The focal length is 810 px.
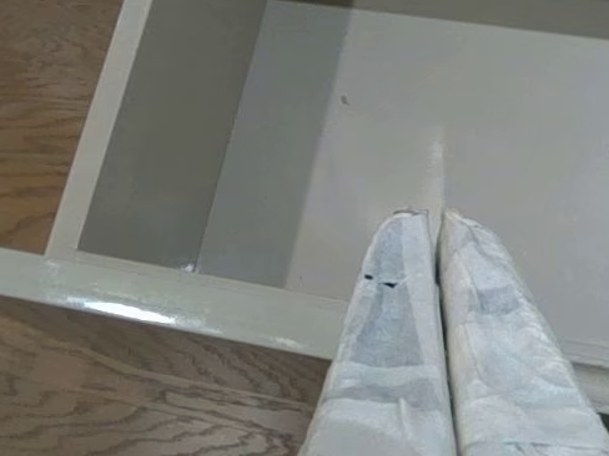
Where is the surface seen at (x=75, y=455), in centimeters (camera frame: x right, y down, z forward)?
(-25.7, 25.7, 91.7)

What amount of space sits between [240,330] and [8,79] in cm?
85.7

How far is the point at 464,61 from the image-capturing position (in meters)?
0.56

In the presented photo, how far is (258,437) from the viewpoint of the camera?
88.6 centimetres

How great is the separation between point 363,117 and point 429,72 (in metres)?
0.06

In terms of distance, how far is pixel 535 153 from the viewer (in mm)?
529

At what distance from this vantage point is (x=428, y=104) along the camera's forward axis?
0.55 m

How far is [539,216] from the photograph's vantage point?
0.52 meters

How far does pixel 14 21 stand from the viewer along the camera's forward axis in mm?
1133

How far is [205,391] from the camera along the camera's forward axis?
0.91 meters

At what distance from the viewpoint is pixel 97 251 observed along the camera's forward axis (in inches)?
16.74

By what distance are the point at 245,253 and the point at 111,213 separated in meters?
0.13

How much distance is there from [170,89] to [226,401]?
51.1 centimetres

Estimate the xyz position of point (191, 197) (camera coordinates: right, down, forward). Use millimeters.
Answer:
(-71, -19, 525)

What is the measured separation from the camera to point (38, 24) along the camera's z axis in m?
1.12

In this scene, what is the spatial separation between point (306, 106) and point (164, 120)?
12.8cm

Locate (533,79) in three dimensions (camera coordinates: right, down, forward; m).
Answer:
(0.155, -0.100, 0.545)
